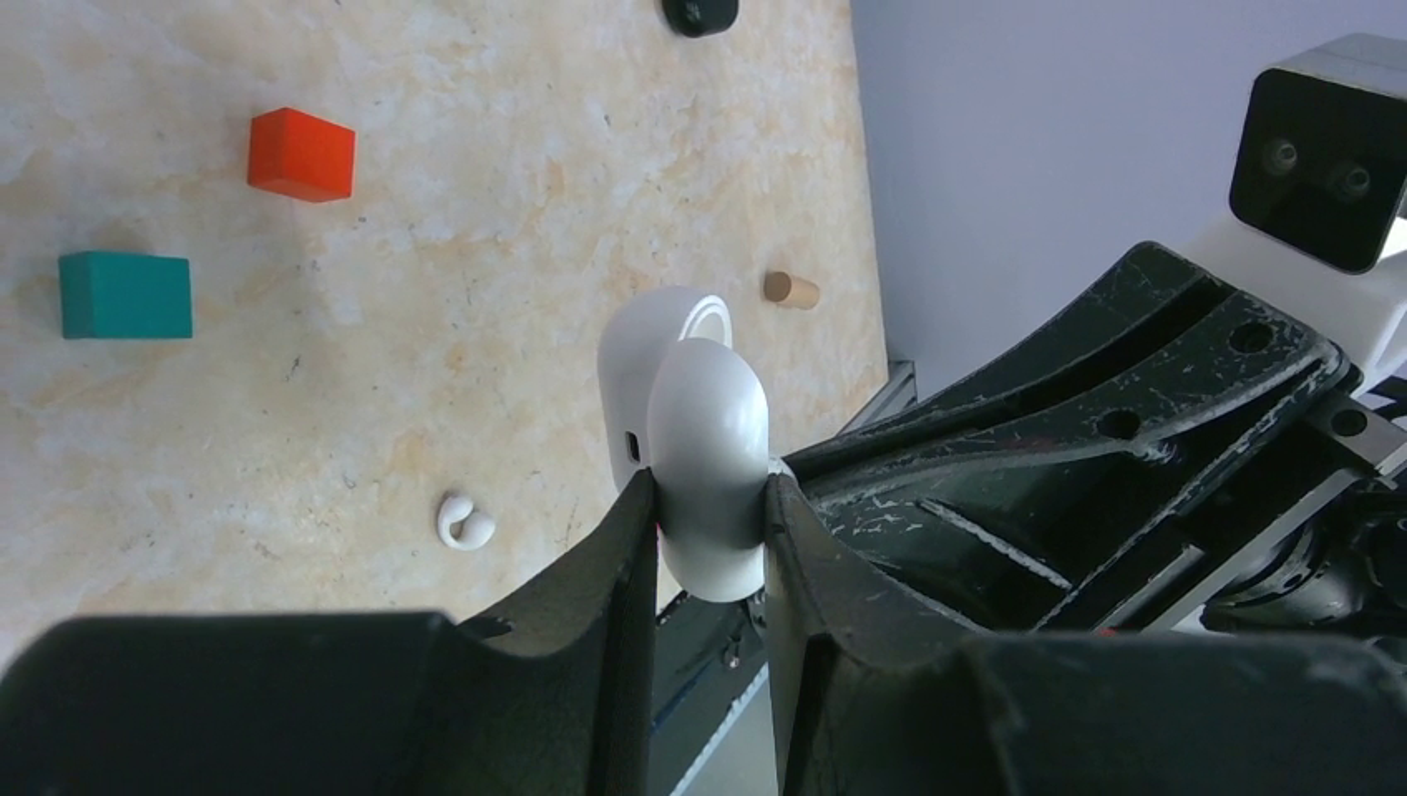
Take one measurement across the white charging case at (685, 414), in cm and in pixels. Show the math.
Actual span ~ 6.6 cm
Opposite edges: (668, 286), (712, 602)
Apparent span = sqrt((712 - 668)**2 + (602 - 286)**2) = 319 px
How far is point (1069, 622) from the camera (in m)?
0.174
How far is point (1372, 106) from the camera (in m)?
0.151
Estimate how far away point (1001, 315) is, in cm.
75.0
